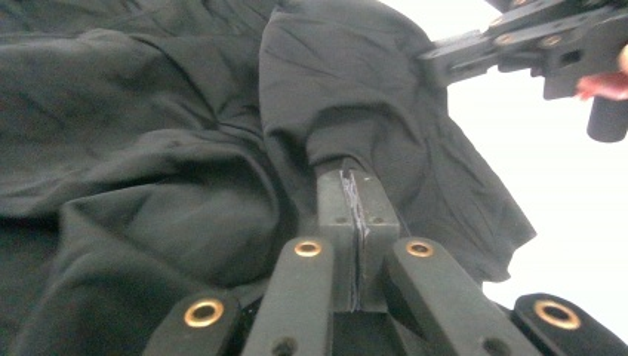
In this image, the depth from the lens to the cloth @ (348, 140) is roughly 149 mm.
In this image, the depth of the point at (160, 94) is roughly 163 mm.
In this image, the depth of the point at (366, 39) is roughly 174 mm.
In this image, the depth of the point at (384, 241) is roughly 79 mm.
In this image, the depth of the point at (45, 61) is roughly 132 mm.
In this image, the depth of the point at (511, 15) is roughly 196 mm.
